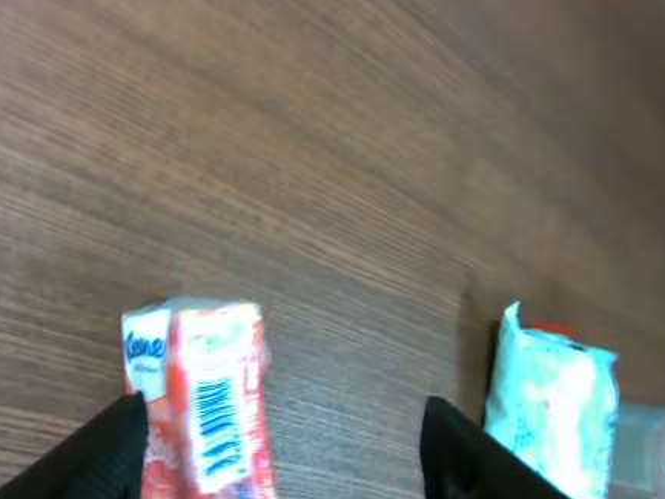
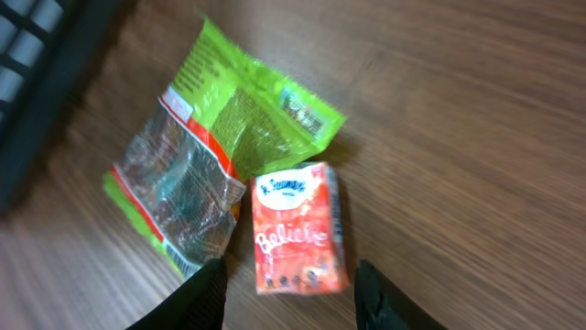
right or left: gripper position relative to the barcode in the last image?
right
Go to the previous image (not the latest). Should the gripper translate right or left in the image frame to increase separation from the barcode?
right
